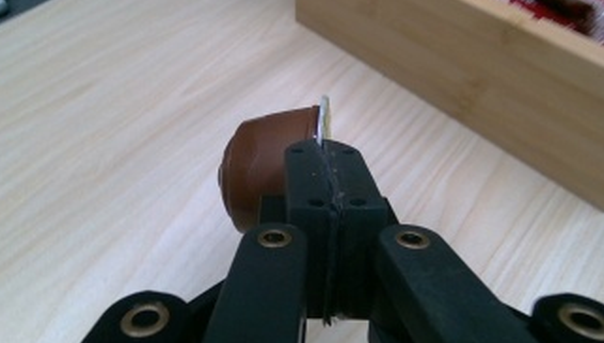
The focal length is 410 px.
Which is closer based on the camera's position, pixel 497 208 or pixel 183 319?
pixel 183 319

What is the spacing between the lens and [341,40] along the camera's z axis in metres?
0.287

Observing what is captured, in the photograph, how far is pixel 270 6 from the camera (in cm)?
32.0

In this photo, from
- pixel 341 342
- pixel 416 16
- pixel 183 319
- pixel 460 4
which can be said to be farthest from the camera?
pixel 416 16

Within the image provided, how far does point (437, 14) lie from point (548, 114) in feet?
0.251

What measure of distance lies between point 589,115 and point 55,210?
27.7 centimetres

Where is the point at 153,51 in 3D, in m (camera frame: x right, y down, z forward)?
(-0.109, -0.088, 0.291)

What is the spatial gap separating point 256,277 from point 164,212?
6.75 inches

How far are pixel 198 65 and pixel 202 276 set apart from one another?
5.99 inches

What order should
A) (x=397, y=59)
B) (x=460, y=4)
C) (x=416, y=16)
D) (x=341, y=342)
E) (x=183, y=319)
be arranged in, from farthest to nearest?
(x=397, y=59) → (x=416, y=16) → (x=460, y=4) → (x=341, y=342) → (x=183, y=319)

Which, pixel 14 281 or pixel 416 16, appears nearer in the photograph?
pixel 14 281

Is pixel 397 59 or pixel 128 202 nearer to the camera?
pixel 128 202

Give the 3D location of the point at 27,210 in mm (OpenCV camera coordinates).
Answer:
(-153, 22, 220)

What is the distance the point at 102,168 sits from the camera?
23.5cm

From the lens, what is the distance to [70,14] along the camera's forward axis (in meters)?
0.315

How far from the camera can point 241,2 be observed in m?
0.323

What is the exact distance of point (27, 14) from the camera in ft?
1.037

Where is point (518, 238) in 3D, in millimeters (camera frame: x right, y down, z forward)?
(111, 34, 215)

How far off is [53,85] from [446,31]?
256 mm

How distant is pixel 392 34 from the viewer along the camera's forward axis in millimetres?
251

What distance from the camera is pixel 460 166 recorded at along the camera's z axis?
23.8 cm

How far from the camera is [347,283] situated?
85 mm

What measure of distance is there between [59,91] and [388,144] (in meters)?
0.222
